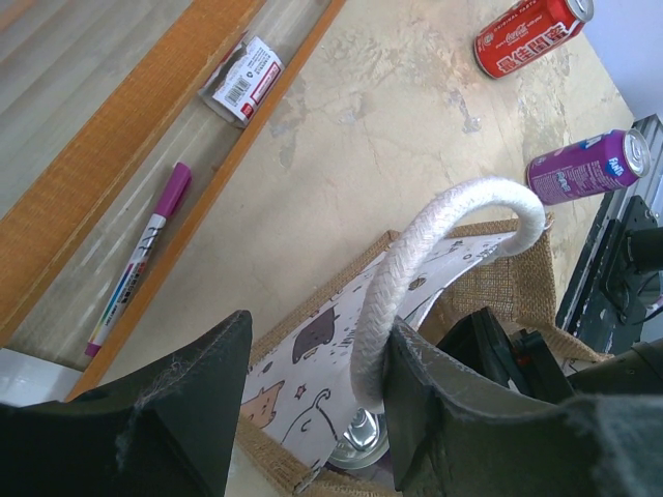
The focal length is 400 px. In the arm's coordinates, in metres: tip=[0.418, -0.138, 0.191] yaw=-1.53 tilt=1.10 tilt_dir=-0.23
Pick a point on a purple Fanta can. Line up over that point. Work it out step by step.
Purple Fanta can: at (604, 163)
Where the gripper would land: (314, 319)
Offset right in the picture ≈ 0.376 m
Offset up in the picture ≈ 0.173 m
Picture right, in the arm's axes = (cos(yaw), sin(yaw)) = (cos(-1.53), sin(-1.53)) = (0.041, -0.999)
Picture up, in the arm's axes = (-sin(yaw), cos(yaw)) = (0.999, 0.041)
Move = offset right × picture right + offset up × picture up = 0.376 × (0.041, -0.999) + 0.173 × (0.999, 0.041) = (0.188, -0.369) m
New position = tip + move = (0.418, -0.138) + (0.188, -0.369) = (0.606, -0.507) m
Length of the move = √(0.188² + (-0.369)²) = 0.414 m
Lined up before moving (within 0.02 m)? 0.414 ≥ 0.02, so no
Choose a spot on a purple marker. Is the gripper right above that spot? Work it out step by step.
Purple marker: at (180, 178)
Where the gripper would land: (314, 319)
Offset right in the picture ≈ -0.035 m
Offset up in the picture ≈ 0.105 m
Picture right, in the arm's axes = (cos(yaw), sin(yaw)) = (cos(-1.53), sin(-1.53)) = (0.041, -0.999)
Picture up, in the arm's axes = (-sin(yaw), cos(yaw)) = (0.999, 0.041)
Move = offset right × picture right + offset up × picture up = -0.035 × (0.041, -0.999) + 0.105 × (0.999, 0.041) = (0.103, 0.039) m
New position = tip + move = (0.418, -0.138) + (0.103, 0.039) = (0.521, -0.099) m
Length of the move = √(0.103² + 0.039²) = 0.110 m
Lined up (within 0.02 m)? 0.110 ≥ 0.02, so no
